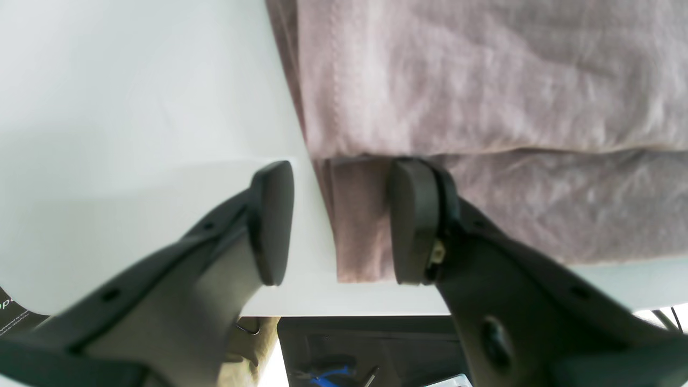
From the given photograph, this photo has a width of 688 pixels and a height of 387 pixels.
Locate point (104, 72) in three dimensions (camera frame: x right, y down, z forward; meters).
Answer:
(-0.120, -0.061, 0.141)

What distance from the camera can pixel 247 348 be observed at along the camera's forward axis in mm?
598

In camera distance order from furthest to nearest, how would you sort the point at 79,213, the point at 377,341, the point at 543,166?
1. the point at 377,341
2. the point at 79,213
3. the point at 543,166

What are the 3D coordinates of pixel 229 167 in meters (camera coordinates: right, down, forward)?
(-0.059, -0.014, 0.144)

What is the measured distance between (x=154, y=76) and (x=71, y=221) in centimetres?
12.7

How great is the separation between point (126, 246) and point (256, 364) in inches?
20.16

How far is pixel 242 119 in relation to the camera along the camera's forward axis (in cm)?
13.3

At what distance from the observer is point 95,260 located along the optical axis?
196 millimetres

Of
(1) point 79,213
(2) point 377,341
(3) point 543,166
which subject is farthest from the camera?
(2) point 377,341

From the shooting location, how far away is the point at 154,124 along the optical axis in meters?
0.145

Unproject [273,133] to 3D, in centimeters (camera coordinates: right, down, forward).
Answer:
(-3.5, -2.8, 13.2)

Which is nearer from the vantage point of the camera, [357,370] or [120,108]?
[120,108]

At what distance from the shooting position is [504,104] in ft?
0.362

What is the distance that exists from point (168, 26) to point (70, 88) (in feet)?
0.239

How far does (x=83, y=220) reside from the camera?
18.4 centimetres

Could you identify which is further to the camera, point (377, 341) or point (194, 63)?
point (377, 341)

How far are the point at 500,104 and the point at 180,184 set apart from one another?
156 mm

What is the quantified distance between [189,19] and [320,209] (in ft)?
0.320

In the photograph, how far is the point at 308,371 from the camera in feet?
1.600

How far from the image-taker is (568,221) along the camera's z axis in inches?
4.90

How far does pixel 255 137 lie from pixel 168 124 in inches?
1.86

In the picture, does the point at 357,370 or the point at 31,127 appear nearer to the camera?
the point at 31,127

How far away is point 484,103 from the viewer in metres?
0.110
